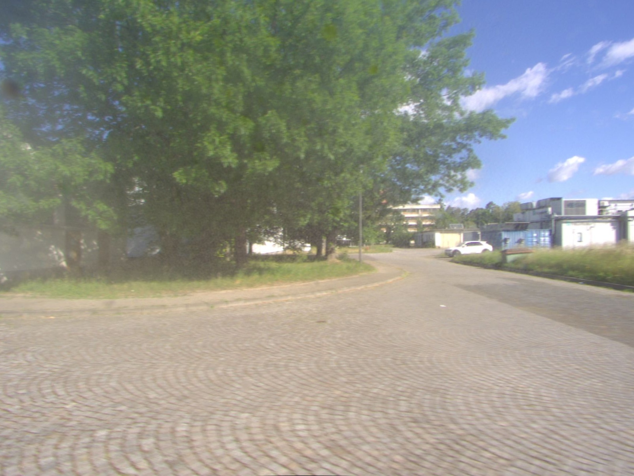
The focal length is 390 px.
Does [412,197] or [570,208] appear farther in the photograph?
[570,208]

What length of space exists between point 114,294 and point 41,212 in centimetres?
264

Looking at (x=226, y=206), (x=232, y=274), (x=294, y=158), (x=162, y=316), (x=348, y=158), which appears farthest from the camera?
(x=232, y=274)

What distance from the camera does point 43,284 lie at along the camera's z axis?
11.1 metres

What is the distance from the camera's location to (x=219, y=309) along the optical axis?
944 cm

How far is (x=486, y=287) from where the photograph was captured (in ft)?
44.9

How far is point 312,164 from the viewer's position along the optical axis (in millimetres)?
11582

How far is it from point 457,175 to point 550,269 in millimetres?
7548

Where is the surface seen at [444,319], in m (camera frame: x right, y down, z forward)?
(2.57, 1.57, 7.92)

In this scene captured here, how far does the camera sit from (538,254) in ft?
74.4

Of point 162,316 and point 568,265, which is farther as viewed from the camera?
point 568,265

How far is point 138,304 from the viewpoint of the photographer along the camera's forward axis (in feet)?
30.9

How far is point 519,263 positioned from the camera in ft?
76.0

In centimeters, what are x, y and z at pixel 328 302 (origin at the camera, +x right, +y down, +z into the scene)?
(31, 168, 1063)

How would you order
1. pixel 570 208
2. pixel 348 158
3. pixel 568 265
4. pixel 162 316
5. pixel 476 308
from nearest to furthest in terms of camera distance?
pixel 162 316 → pixel 476 308 → pixel 348 158 → pixel 568 265 → pixel 570 208

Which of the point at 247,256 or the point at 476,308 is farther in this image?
the point at 247,256

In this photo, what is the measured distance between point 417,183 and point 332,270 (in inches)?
483

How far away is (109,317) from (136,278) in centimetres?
514

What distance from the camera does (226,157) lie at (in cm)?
915

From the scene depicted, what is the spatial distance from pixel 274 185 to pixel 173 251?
1003 cm

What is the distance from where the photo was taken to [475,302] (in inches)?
404

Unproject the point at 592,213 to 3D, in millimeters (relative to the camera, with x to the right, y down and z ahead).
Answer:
(27855, -2407, 40439)

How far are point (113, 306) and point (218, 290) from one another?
3.10 metres
